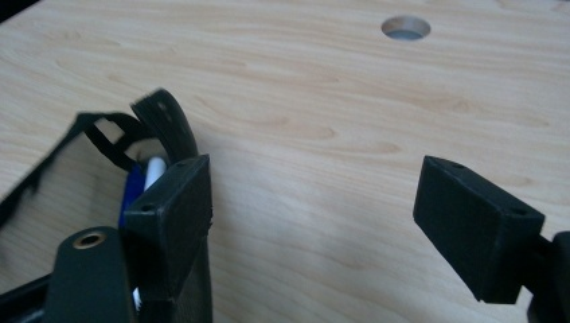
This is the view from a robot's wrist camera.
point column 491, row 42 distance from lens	11.0 inches
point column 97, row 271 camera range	2.1 inches
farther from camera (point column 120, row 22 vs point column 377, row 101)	point column 120, row 22
